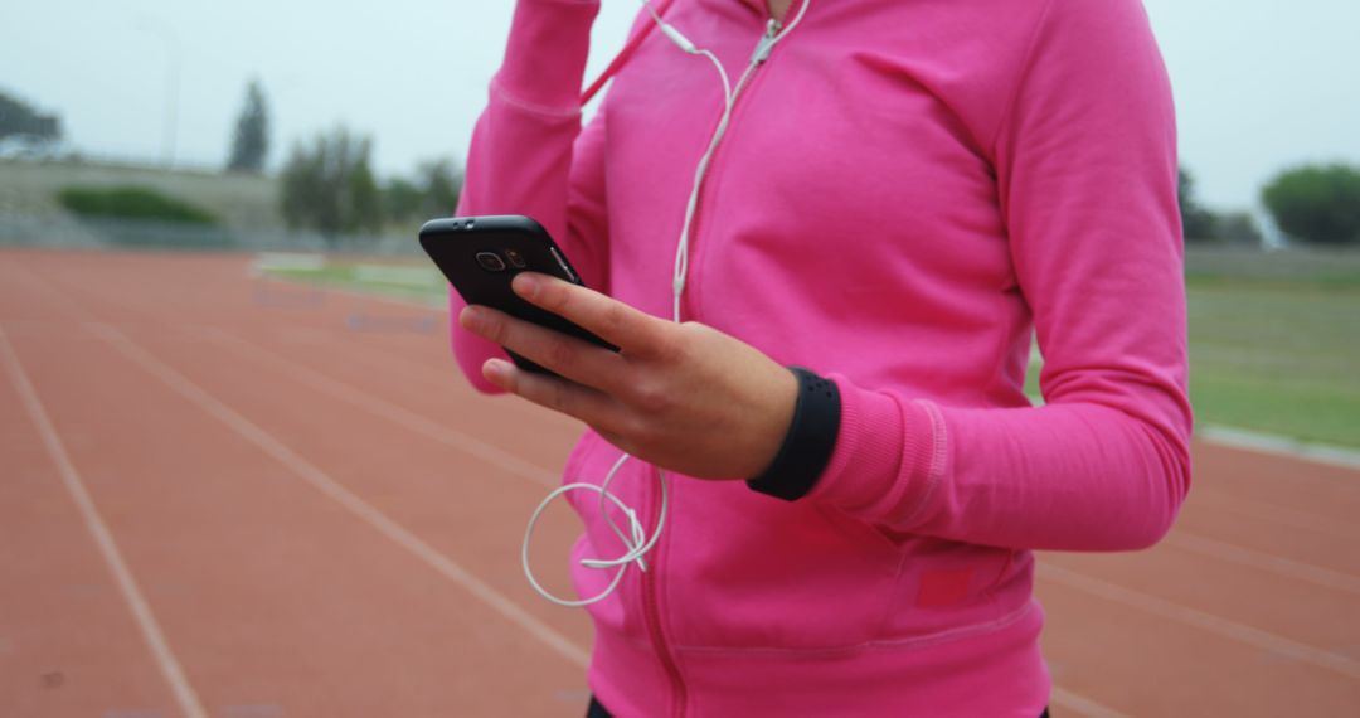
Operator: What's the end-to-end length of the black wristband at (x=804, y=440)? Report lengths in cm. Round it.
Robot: 6cm
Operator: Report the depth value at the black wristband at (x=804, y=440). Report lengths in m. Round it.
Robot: 0.73m
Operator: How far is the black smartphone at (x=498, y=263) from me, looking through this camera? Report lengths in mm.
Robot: 740mm
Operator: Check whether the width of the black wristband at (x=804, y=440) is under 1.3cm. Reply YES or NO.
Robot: NO
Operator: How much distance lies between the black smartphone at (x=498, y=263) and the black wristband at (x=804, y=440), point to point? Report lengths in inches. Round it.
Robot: 7in
